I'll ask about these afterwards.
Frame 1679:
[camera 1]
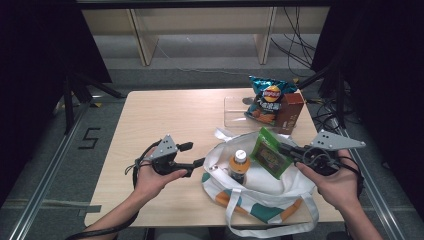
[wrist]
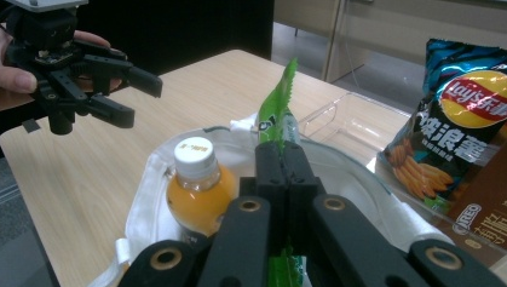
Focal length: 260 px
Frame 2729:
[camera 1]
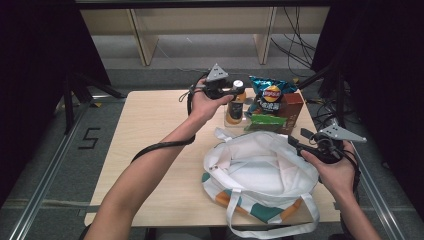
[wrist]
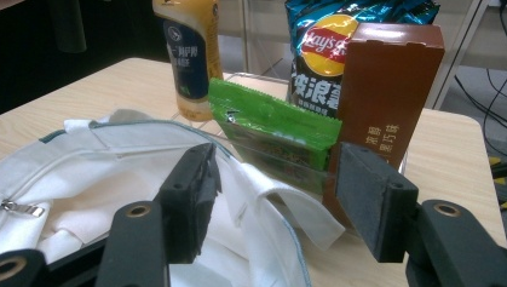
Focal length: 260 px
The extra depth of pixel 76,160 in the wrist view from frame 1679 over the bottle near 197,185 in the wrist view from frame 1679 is 0.228 m.
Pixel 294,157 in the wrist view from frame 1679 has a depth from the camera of 0.095 m.
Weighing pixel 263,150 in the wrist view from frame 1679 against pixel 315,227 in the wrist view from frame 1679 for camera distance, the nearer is pixel 315,227 in the wrist view from frame 1679.
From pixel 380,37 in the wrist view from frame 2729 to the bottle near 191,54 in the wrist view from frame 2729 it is 0.161 m.
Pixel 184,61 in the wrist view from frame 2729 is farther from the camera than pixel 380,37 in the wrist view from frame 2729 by 0.089 m.
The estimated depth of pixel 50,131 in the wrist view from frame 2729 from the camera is 0.455 m.
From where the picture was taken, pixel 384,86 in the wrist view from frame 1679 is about 1.886 m away.
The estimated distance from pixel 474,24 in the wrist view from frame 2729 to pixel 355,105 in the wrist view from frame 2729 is 1.443 m.
